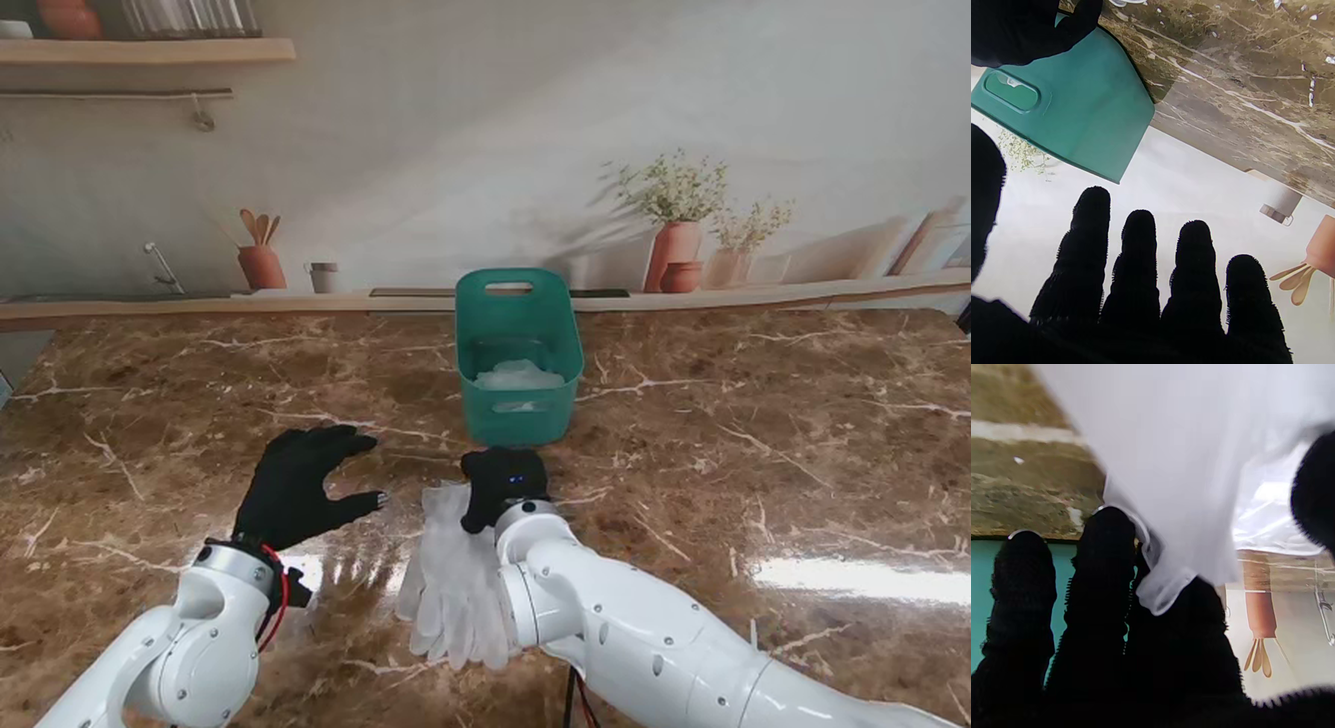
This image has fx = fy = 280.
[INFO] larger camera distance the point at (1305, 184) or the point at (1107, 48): The point at (1305, 184).
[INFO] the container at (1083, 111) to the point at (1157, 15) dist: 4.8 inches.
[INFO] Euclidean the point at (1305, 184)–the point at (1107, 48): 14.1 inches.
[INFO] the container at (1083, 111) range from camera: 11.8 inches.
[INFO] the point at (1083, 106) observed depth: 11.7 inches.
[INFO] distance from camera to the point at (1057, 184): 27.2 inches.
